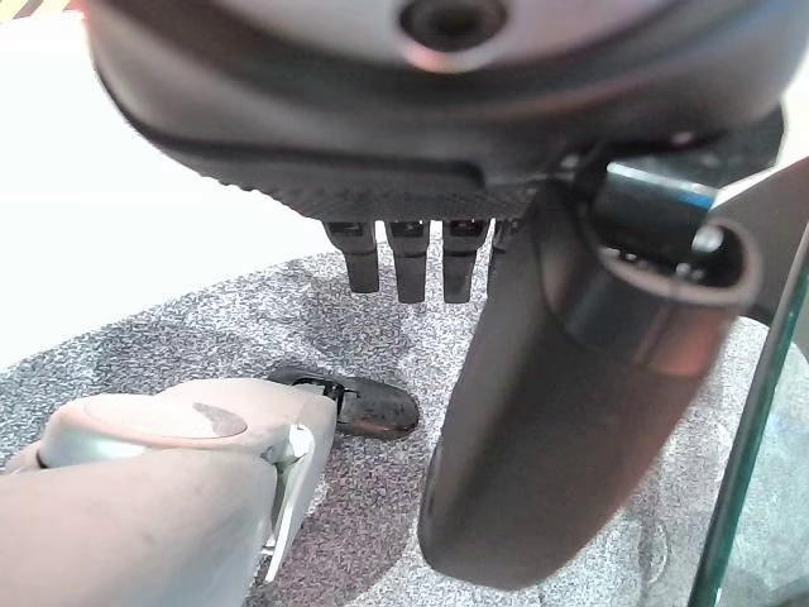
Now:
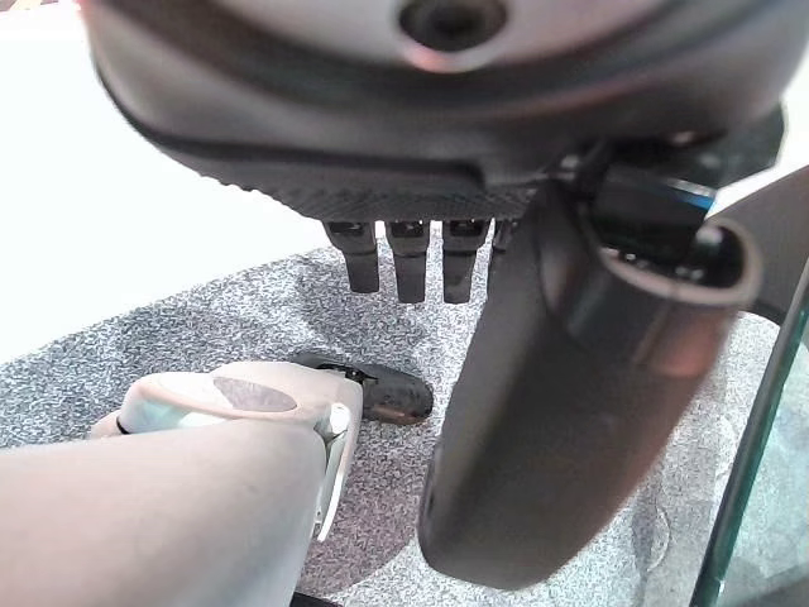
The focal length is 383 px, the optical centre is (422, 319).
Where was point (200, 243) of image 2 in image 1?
[174, 256]
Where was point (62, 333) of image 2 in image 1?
[32, 351]
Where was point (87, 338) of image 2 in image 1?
[57, 356]
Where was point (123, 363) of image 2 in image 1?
[94, 381]
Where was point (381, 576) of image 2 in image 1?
[366, 599]
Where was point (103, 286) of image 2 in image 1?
[73, 302]
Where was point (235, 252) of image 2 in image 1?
[211, 264]
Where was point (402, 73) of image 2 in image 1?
on the gripper
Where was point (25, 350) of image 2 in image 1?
out of view
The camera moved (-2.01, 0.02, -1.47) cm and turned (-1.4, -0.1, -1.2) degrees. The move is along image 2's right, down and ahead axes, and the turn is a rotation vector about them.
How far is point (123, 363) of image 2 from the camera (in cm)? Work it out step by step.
Same point in image 1: (94, 381)
Lens distortion: small
Without the rotation = (94, 381) rotated by (1.4, 0.1, 1.2) degrees = (95, 365)
Disparity in x = 95 − 123 = -28 px
Pixels from centre = 95 − 422 = -327 px
Depth = (focal length × move right − pixels from centre × move ahead) / disparity = (383 × (-2.01) − (-327) × (-1.47)) / (-28) = (-769.83 − 480.69) / (-28) = -1250.52 / (-28) = 44.7 cm
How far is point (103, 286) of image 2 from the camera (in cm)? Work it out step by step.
Same point in image 1: (73, 302)
Lens distortion: small
Without the rotation = (73, 302) rotated by (1.4, 0.1, 1.2) degrees = (74, 285)
Disparity in x = 74 − 103 = -29 px
Pixels from centre = 74 − 422 = -348 px
Depth = (focal length × move right − pixels from centre × move ahead) / disparity = (383 × (-2.01) − (-348) × (-1.47)) / (-29) = (-769.83 − 511.56) / (-29) = -1281.39 / (-29) = 44.2 cm
